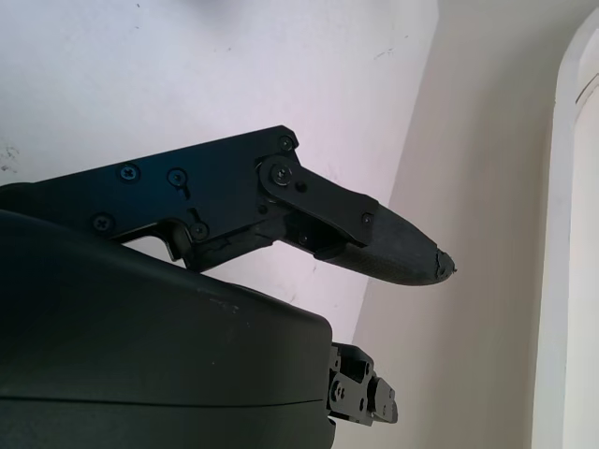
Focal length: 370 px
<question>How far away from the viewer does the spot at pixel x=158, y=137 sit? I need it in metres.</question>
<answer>Roughly 0.216 m.</answer>
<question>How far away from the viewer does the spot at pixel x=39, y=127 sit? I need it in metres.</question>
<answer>Roughly 0.165 m.</answer>
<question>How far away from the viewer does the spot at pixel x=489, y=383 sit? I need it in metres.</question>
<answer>Roughly 0.374 m.</answer>
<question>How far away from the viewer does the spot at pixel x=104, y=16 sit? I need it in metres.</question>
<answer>Roughly 0.188 m.</answer>
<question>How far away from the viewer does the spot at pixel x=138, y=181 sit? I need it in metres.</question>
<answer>Roughly 0.072 m.</answer>
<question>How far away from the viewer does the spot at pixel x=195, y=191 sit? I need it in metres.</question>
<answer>Roughly 0.076 m.</answer>
